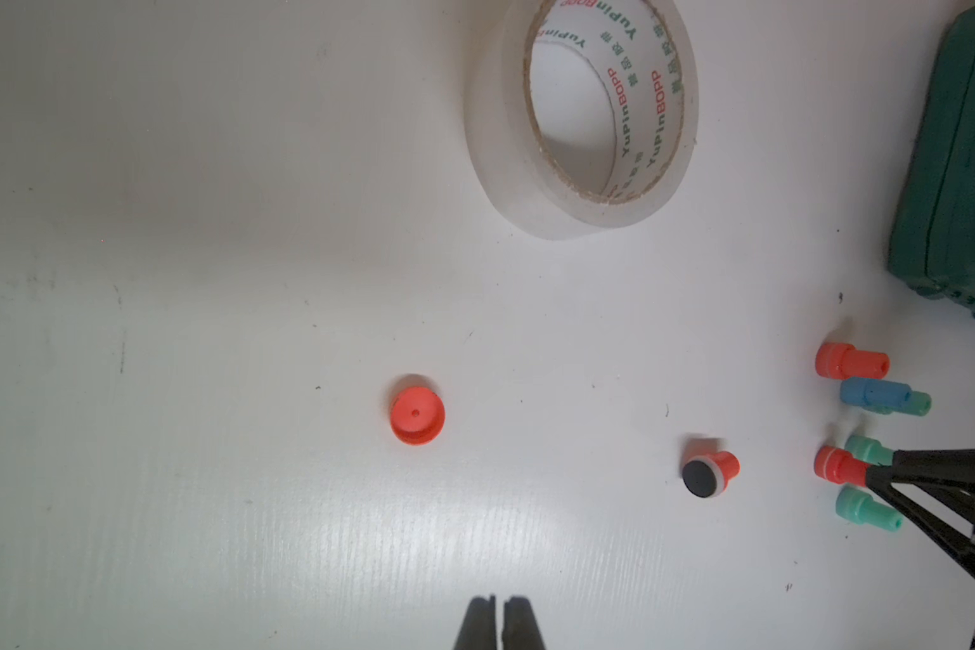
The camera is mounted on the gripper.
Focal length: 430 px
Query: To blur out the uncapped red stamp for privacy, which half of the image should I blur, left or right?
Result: right
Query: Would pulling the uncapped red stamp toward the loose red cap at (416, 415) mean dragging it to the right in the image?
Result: no
